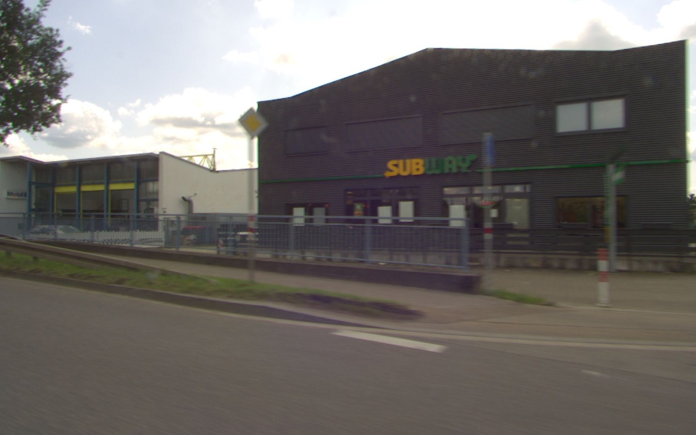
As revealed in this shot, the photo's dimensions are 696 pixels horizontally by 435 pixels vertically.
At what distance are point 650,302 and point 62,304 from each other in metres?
10.4

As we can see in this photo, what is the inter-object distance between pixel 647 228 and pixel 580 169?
13.0ft

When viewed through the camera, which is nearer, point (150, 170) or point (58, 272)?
point (58, 272)

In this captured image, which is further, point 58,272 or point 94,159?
point 94,159

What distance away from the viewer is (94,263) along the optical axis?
31.2 ft

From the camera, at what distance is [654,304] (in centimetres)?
794

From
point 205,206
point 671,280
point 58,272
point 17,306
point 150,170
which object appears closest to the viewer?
point 17,306

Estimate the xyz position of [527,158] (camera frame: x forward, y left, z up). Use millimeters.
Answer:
(16357, -6927, 2201)

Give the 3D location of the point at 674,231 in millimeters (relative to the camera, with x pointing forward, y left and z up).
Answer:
(11896, -9292, -371)

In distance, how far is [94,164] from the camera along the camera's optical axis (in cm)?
3417

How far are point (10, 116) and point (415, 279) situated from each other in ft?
46.0

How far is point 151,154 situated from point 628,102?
93.2 feet

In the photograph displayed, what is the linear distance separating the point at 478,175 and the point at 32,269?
47.3 feet

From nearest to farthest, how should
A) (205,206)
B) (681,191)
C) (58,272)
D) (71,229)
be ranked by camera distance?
(58,272) → (681,191) → (71,229) → (205,206)

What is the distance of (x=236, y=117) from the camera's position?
743 cm

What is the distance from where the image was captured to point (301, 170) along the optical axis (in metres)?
21.0

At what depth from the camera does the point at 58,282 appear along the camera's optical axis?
29.7ft

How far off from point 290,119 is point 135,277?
14253 mm

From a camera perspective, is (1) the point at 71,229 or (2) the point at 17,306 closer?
(2) the point at 17,306

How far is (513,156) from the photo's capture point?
54.4 feet

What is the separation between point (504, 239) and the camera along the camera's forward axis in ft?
45.8

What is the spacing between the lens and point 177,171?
32139mm

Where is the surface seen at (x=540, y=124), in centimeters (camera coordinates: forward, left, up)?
(1616, -734, 341)
